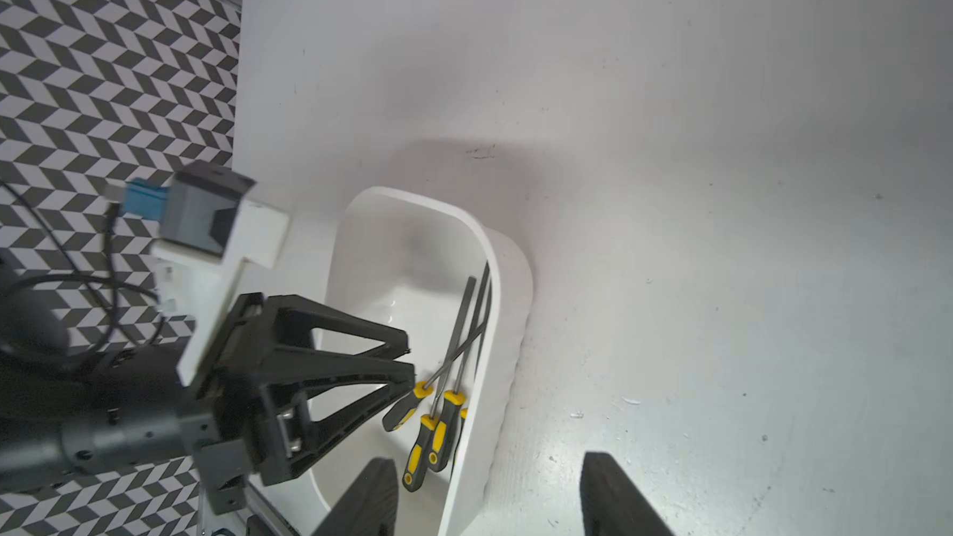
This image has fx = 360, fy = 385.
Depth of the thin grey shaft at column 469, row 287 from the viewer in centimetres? It's 28 centimeters away.
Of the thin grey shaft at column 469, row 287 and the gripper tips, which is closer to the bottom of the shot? The gripper tips are closer to the bottom edge than the thin grey shaft at column 469, row 287.
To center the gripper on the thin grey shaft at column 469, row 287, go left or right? Looks like right.
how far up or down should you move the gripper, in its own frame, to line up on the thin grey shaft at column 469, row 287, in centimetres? Move 6 centimeters down.
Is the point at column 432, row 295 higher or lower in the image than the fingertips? In the image, the point at column 432, row 295 appears higher than the fingertips.
